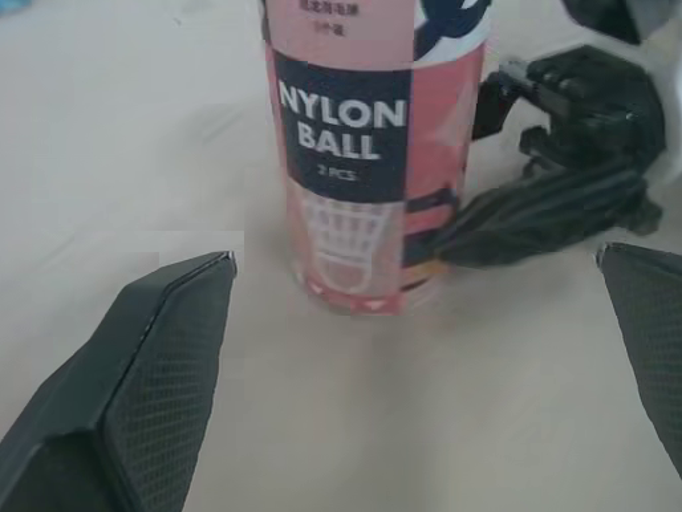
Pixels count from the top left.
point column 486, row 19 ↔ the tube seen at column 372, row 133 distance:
4.3 centimetres.
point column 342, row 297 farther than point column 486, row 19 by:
5.8 centimetres.
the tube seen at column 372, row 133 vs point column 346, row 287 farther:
Point column 346, row 287.
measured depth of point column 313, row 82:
14.0 centimetres.
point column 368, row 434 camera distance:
17.0 centimetres.
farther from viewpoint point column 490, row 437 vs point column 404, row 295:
Point column 404, row 295.
